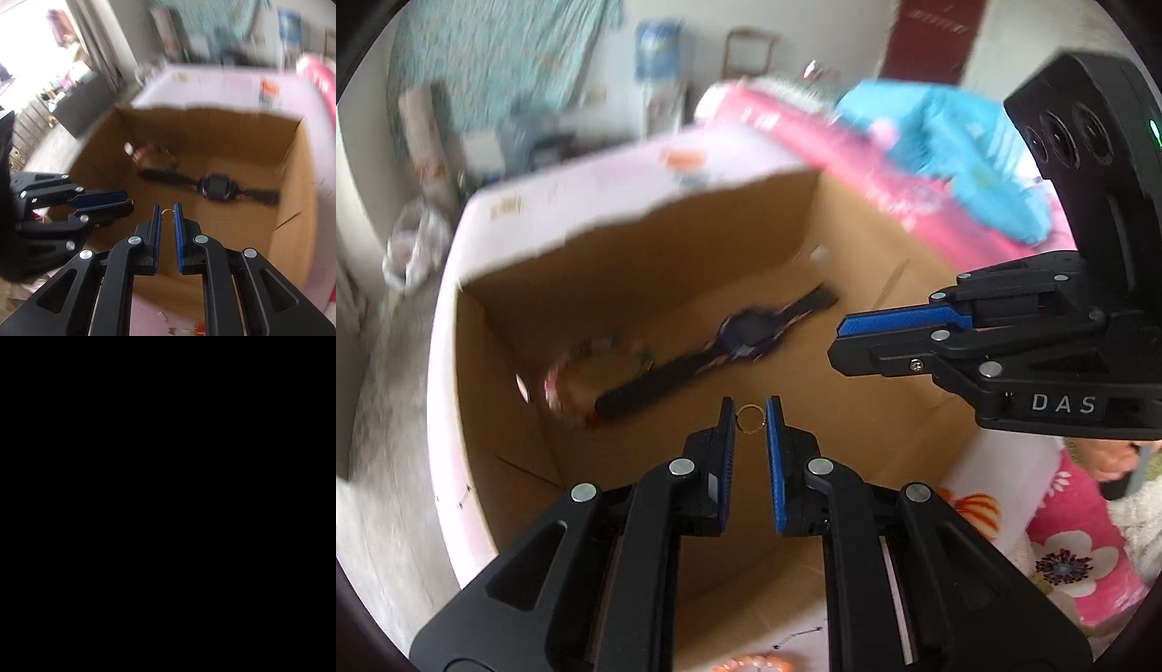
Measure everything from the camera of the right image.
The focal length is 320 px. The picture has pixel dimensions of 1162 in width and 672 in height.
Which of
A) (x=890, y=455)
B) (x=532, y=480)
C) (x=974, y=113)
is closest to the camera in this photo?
(x=532, y=480)

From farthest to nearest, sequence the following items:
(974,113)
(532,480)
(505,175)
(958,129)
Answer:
(505,175), (974,113), (958,129), (532,480)

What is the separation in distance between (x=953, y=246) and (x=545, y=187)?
610mm

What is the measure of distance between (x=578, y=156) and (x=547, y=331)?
5.008 feet

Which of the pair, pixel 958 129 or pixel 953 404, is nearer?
pixel 953 404

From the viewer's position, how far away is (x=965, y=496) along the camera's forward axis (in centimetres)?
20.3

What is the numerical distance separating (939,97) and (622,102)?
68.05 inches

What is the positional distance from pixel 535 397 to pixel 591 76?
1844mm

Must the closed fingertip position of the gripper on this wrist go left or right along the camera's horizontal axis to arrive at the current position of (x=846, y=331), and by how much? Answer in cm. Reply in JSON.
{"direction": "right", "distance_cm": 4.1}

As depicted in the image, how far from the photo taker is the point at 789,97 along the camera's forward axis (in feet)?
2.029

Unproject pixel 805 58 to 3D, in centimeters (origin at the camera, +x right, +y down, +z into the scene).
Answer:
(40.8, -199.2, 168.7)

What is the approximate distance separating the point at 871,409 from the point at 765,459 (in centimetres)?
9.9

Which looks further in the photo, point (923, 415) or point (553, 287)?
point (923, 415)

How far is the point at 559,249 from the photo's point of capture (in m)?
0.163

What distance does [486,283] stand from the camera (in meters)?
0.139

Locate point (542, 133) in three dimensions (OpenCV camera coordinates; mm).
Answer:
(-1103, -1029, 1161)

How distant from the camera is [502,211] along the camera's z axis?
0.340m

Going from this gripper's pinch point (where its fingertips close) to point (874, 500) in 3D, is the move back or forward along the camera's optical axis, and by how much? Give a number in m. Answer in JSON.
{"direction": "back", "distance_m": 0.061}

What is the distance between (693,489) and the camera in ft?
0.243

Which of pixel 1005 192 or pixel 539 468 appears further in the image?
pixel 1005 192

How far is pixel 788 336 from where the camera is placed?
27.3 centimetres

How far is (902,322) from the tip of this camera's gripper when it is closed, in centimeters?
7.2

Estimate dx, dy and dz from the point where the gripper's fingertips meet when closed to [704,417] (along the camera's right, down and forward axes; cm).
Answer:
(-3.4, 3.0, 9.2)

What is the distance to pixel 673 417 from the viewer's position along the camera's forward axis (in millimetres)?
219

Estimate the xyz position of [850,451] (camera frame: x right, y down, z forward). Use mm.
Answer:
(76, 93, 220)

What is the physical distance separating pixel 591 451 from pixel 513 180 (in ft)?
5.708

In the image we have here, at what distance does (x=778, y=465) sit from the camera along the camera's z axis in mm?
82
